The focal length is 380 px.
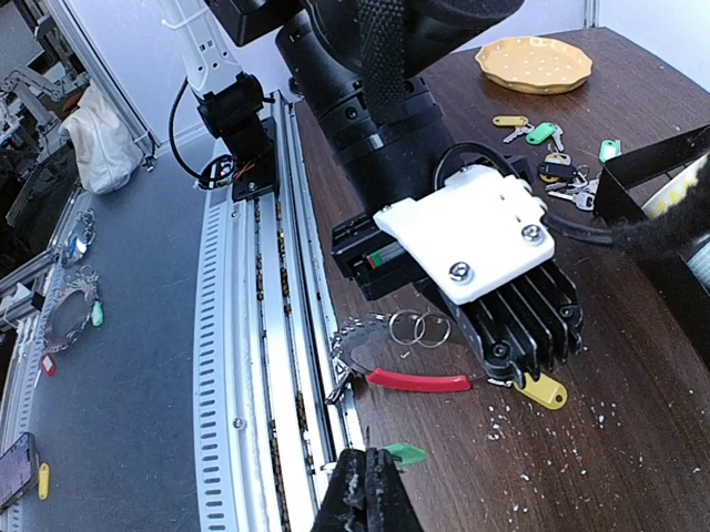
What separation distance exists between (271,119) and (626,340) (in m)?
0.61

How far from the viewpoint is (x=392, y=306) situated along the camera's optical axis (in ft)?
1.13

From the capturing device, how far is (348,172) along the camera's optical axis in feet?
0.56

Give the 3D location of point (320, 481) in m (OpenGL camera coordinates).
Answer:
(-0.032, -0.175, -0.266)

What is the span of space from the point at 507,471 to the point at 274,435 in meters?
0.20

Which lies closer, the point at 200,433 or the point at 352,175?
the point at 352,175

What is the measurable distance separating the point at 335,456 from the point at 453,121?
1.424 ft

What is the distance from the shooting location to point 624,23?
542 millimetres

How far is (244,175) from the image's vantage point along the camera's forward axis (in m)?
0.52

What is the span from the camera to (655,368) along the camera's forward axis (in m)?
0.24

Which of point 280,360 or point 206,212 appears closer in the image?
point 280,360

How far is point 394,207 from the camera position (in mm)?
155

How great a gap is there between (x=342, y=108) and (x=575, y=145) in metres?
0.38

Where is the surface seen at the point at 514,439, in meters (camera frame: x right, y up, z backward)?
(0.117, -0.134, -0.248)

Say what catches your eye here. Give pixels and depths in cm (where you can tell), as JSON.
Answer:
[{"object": "green-tagged key", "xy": [405, 453]}, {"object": "yellow plate", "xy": [534, 62], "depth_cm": 52.0}]

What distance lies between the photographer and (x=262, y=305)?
385mm

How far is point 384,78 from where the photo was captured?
0.12 meters

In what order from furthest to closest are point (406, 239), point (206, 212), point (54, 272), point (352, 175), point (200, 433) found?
point (54, 272), point (206, 212), point (200, 433), point (352, 175), point (406, 239)
